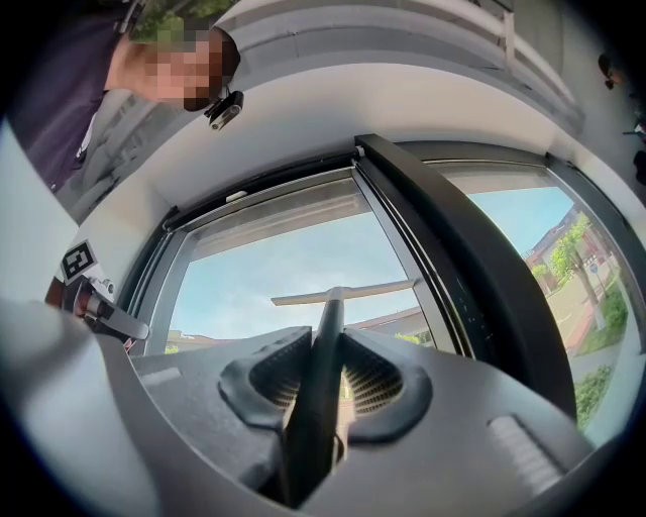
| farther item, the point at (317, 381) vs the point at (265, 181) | The point at (265, 181). |
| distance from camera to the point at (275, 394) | 67 millimetres. |
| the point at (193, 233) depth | 453 millimetres. |
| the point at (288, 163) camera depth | 427 millimetres. |
